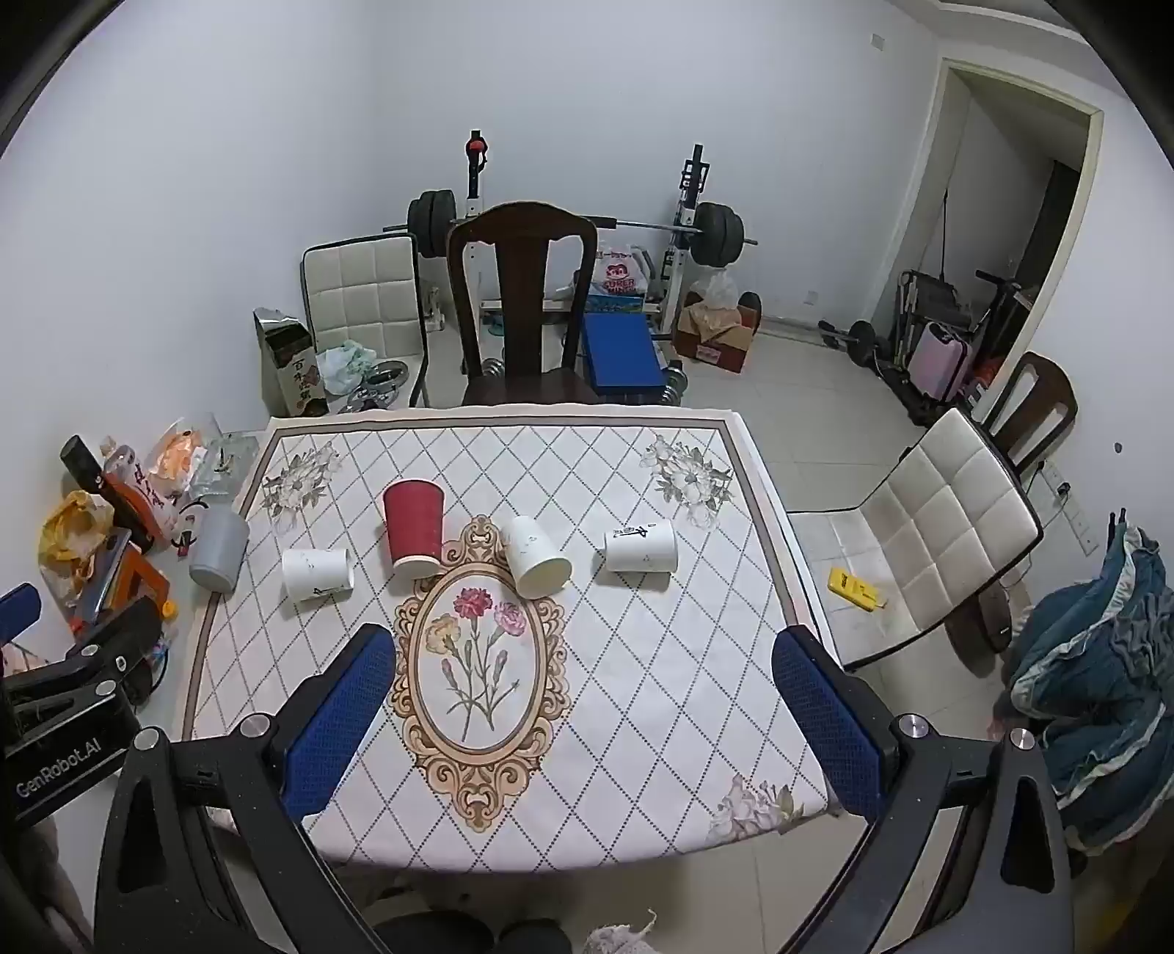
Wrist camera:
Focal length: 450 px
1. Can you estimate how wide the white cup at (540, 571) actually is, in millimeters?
Approx. 63 mm.
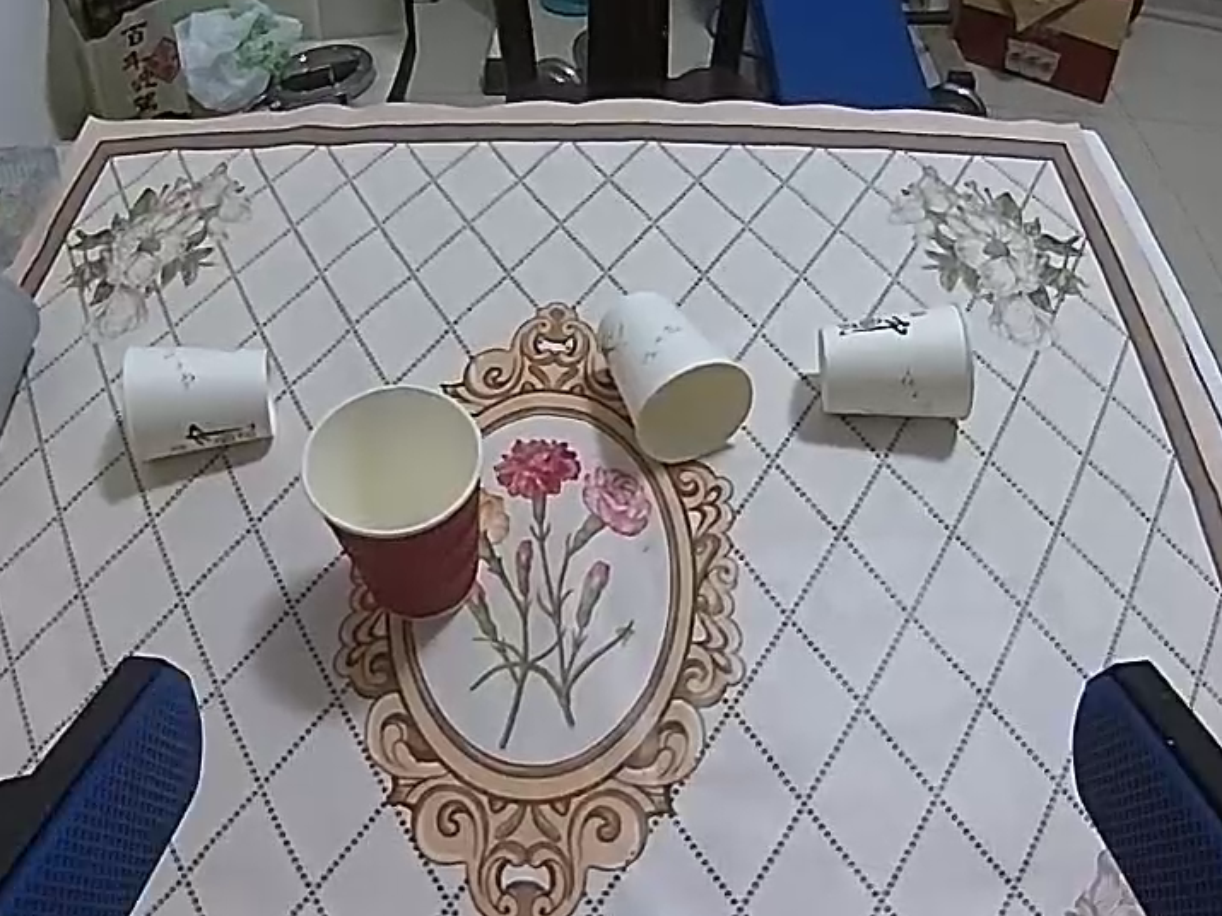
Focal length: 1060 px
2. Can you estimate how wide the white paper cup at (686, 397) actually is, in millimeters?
Approx. 61 mm.
